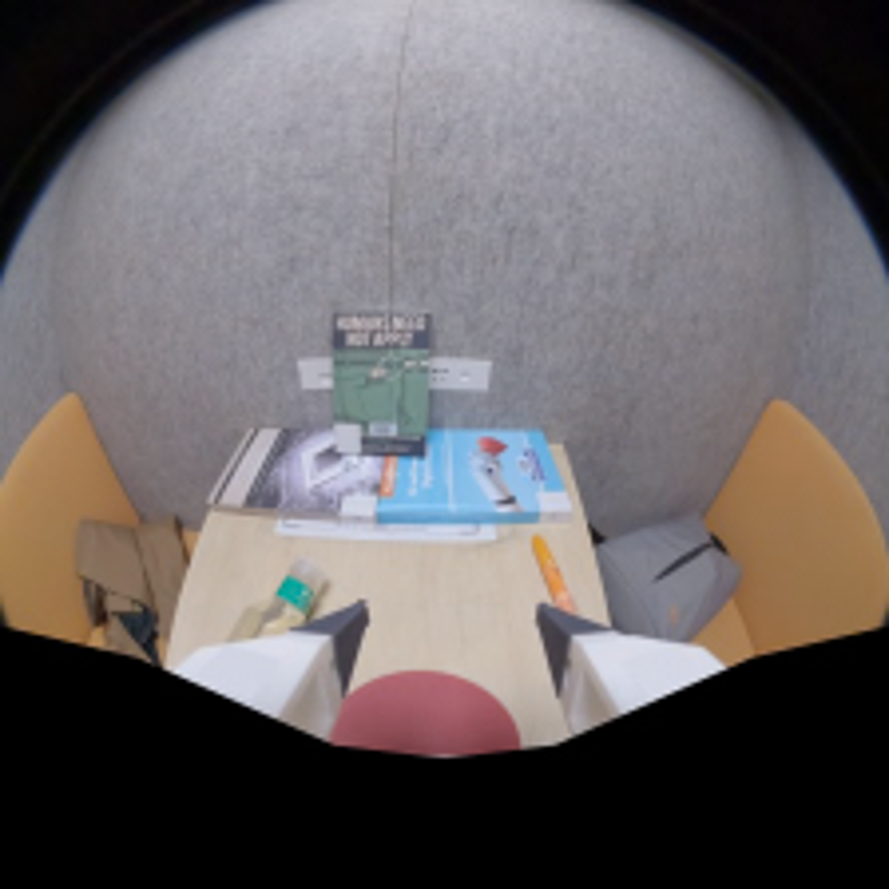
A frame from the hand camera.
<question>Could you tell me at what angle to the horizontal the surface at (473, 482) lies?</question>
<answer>2°.</answer>
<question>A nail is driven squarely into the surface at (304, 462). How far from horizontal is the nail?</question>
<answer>87°.</answer>
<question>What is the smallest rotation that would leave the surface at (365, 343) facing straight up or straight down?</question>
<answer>73°.</answer>
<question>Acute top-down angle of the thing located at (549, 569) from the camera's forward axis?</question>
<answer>11°.</answer>
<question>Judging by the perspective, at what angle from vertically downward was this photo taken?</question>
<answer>54°.</answer>
